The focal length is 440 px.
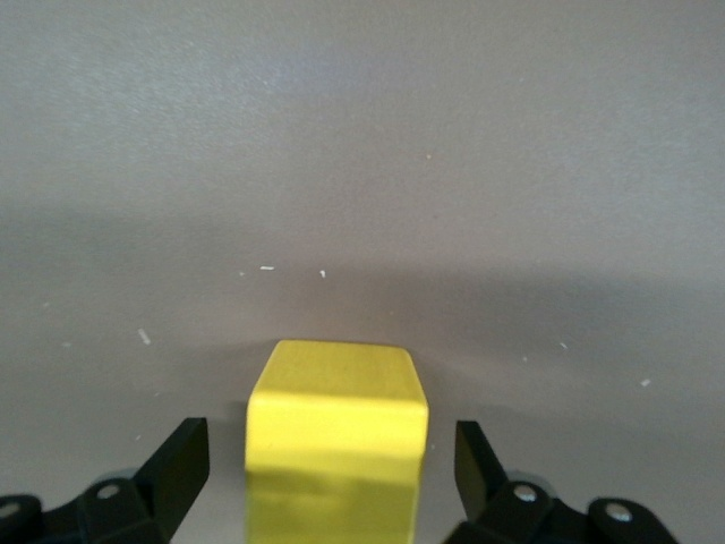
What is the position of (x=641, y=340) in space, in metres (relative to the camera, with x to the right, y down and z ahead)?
(0.108, 0.026, 0.169)

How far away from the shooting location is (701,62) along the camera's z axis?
0.499ft

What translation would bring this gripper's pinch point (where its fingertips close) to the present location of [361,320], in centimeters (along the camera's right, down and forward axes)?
(1.0, -4.2, 0.3)

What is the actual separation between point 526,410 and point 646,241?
0.079 metres

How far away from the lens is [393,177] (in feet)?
0.516

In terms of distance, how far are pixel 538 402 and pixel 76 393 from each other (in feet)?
0.598

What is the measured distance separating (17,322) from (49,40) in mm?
102

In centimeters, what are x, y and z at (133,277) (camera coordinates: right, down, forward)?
(-8.6, 0.1, 16.2)

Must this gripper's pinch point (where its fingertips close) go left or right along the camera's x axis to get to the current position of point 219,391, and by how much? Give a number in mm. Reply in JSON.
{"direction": "left", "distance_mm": 46}

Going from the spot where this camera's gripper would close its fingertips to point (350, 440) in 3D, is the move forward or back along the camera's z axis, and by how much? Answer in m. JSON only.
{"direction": "back", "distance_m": 0.042}

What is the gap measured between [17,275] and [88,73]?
79 millimetres

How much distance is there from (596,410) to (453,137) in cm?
12.2

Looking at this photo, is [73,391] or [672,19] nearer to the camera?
[672,19]

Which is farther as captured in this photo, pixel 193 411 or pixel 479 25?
pixel 193 411

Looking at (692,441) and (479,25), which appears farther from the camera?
(692,441)

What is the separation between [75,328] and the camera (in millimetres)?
165

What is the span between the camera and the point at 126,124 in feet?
0.502

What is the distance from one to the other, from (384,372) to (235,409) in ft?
0.220

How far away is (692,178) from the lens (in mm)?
159

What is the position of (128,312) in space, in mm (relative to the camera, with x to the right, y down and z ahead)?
(-89, 15, 165)

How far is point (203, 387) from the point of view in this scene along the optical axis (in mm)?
170

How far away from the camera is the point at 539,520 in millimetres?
96

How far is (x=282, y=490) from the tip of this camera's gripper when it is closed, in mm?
42

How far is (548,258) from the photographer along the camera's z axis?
0.163 meters

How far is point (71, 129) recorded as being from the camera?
15.3 cm
